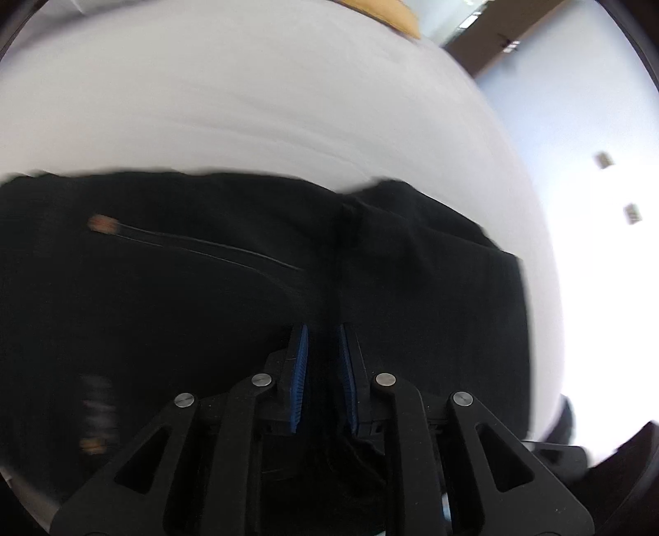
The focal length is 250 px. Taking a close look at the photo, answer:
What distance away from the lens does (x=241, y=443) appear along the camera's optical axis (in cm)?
4.9

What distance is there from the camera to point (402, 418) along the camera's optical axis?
5.9cm

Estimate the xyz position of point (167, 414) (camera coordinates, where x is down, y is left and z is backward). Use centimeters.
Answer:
(4.4, 4.7, -5.6)

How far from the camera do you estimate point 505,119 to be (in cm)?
128.3

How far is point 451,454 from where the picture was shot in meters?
0.052

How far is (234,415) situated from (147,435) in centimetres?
2.8

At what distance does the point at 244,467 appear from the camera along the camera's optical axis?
4.2cm

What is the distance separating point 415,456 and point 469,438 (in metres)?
0.019

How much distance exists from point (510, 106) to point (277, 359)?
2.189 metres

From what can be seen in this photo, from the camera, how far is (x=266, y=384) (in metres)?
0.076

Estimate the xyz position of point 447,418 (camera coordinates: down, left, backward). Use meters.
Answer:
(0.049, -0.040, -0.065)

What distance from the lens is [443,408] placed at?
0.069 m

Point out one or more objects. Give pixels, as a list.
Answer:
- rivet (103,224)
- white bed (246,103)

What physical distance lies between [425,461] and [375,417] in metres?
0.024

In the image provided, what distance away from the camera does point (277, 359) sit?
0.094 m
